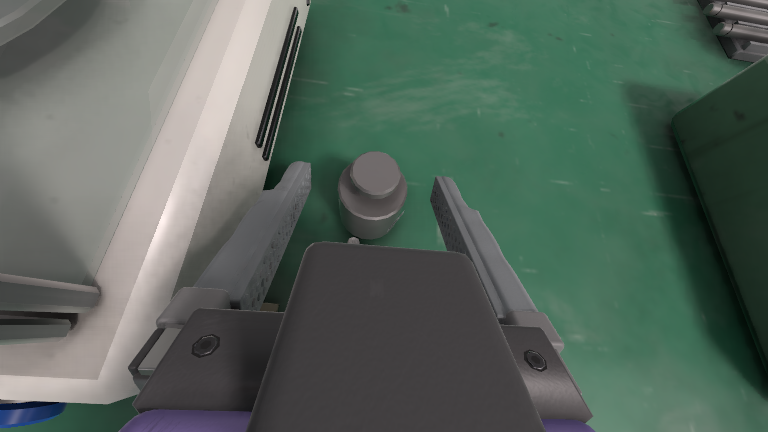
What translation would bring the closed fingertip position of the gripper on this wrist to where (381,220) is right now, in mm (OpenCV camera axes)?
(5, 23, -6)

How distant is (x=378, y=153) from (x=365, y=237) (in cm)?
6.3

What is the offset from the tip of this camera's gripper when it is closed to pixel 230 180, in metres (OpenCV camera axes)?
(-0.068, 0.003, -0.033)

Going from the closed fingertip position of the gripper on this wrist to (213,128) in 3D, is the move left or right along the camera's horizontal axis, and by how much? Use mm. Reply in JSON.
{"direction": "left", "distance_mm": 68}

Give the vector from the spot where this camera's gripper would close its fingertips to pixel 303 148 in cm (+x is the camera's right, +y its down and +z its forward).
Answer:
(-5.6, -3.2, 4.9)

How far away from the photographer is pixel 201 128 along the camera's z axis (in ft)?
0.388

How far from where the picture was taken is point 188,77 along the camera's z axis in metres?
0.125

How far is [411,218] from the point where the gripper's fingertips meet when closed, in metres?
0.052

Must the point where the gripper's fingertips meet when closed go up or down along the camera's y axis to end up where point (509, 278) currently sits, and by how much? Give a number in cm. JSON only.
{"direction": "down", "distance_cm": 4.2}

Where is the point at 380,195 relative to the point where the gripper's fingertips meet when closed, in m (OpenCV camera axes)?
(0.005, 0.010, -0.022)

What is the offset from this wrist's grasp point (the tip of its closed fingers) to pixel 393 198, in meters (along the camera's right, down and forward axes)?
(0.012, 0.010, -0.004)

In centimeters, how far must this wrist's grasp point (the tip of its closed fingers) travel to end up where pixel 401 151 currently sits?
7.0

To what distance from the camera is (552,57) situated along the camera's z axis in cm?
29.0

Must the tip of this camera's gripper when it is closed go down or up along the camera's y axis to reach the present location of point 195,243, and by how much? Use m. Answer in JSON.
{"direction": "down", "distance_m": 0.031}

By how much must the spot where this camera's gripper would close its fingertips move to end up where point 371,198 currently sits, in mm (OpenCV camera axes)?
(0, 11, -19)

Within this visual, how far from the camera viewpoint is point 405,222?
0.669ft

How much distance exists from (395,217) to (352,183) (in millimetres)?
38

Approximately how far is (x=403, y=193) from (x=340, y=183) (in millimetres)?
38

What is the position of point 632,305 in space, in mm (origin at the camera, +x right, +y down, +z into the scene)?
(180, 65, 201)

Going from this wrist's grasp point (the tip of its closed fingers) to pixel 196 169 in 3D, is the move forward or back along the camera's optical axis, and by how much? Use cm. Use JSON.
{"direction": "back", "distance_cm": 5.3}
